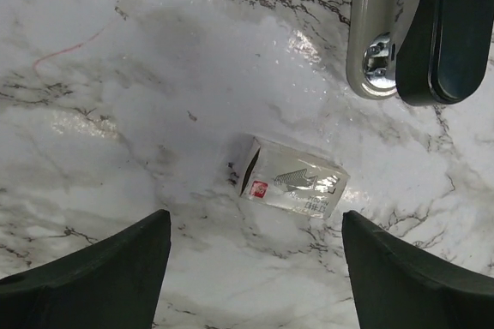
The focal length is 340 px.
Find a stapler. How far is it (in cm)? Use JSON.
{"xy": [421, 18], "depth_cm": 12.7}
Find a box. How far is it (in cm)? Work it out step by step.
Position in the image: (280, 176)
Endpoints: (244, 165), (341, 196)
Size in pixels = √((341 - 244)² + (196 - 165)²) = 102 px
Physical size ≈ 5.8 cm
Depth = focal length · physical size / size in pixels = 340 · 5.8 / 102 = 19.3 cm
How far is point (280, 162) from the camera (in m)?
0.173
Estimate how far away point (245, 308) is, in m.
0.230
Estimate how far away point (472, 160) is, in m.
0.226
